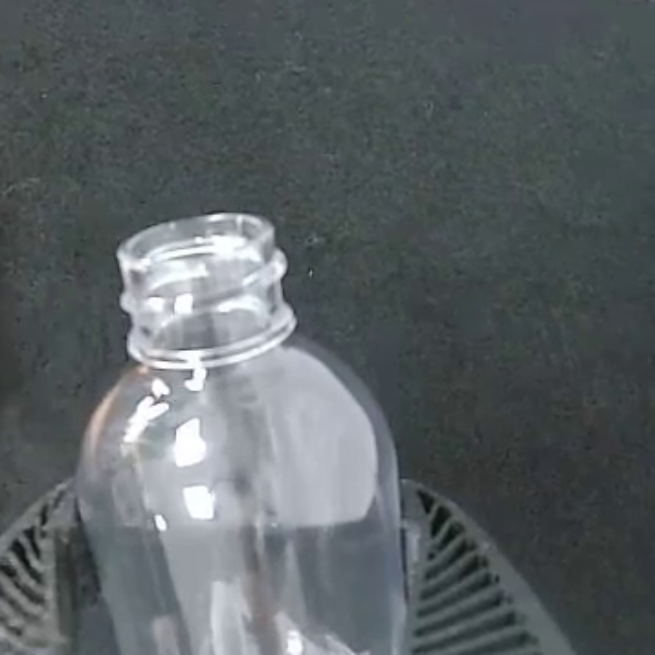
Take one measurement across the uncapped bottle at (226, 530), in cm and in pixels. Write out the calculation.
Real size ≈ 4.8 cm
Edges: (86, 534), (399, 526)
Size in the image = sqrt((399 - 86)^2 + (534 - 526)^2) = 313 px
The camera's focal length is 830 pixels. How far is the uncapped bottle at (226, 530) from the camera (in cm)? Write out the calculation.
Depth = focal length * real size / size in the image = 830 * 4.8 / 313 = 12.7 cm
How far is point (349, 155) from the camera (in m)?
0.269
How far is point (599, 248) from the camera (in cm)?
25.9
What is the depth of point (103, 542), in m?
0.126
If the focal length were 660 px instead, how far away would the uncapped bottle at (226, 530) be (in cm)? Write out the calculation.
Depth = focal length * real size / size in the image = 660 * 4.8 / 313 = 10.1 cm
